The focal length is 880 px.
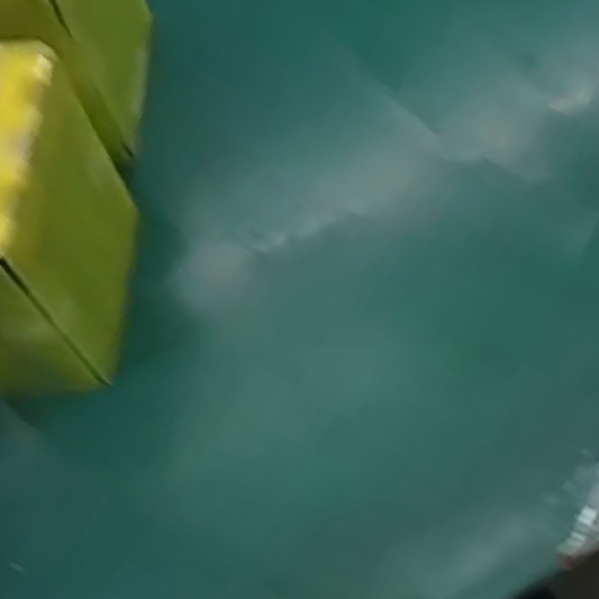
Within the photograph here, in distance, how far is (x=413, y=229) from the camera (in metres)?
0.580

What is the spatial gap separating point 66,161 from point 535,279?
287 millimetres

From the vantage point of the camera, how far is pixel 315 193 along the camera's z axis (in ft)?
1.955

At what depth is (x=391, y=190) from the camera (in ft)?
1.941

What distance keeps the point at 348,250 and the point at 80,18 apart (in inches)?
8.32

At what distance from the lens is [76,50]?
558 millimetres

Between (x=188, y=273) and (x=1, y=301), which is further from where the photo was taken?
(x=188, y=273)

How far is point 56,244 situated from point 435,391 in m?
0.234

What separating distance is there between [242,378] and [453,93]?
25.1 centimetres

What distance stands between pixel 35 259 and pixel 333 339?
0.189m

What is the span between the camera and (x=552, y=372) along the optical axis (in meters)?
0.533

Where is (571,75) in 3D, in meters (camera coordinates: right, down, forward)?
(0.197, -0.162, 0.633)

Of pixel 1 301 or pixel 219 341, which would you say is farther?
pixel 219 341

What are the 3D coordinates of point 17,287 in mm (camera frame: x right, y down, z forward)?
(-137, -5, 455)

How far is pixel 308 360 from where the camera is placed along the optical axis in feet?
1.840

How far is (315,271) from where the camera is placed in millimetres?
580

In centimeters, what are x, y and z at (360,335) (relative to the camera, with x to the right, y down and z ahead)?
(3.9, 2.3, 56.5)

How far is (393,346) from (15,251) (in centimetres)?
23.0

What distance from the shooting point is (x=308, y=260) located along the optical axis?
58.3 centimetres

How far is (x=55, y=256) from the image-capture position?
0.485 metres
